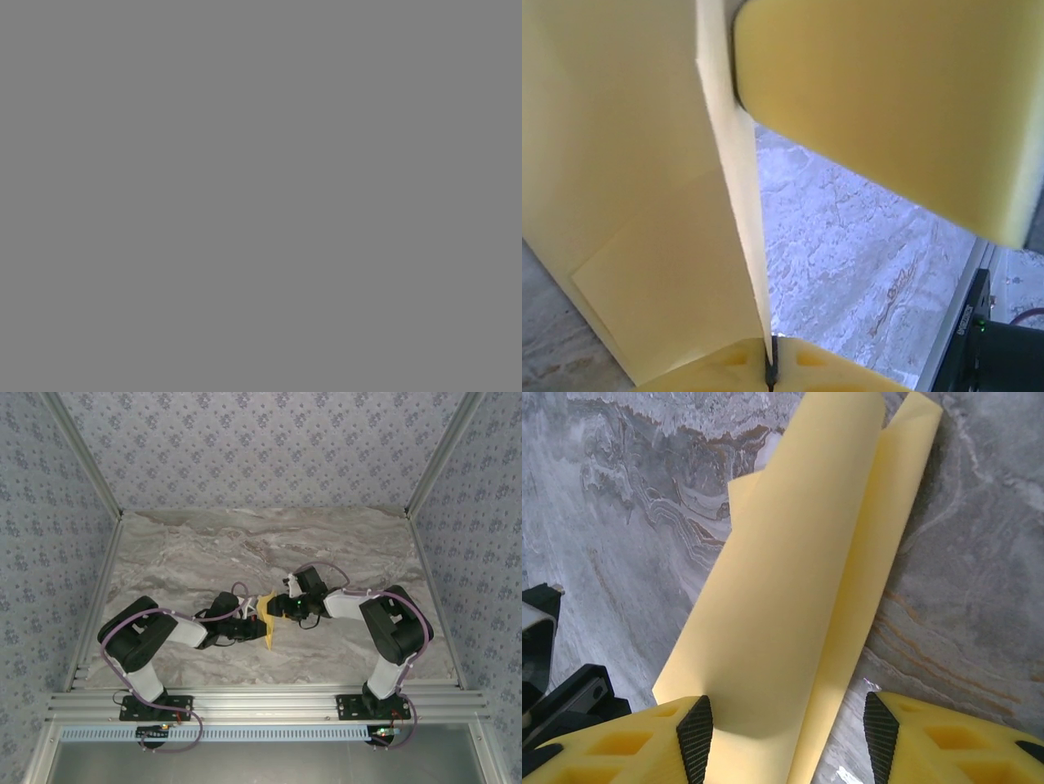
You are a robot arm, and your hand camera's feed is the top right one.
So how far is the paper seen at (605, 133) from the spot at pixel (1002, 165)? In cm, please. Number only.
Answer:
5.7
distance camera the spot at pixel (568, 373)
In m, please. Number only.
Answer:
0.078
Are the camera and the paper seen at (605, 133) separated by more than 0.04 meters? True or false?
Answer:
True
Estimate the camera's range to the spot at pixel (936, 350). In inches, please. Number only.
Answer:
12.5
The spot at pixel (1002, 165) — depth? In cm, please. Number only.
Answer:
4.3
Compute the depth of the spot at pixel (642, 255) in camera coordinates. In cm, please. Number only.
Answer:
8.0
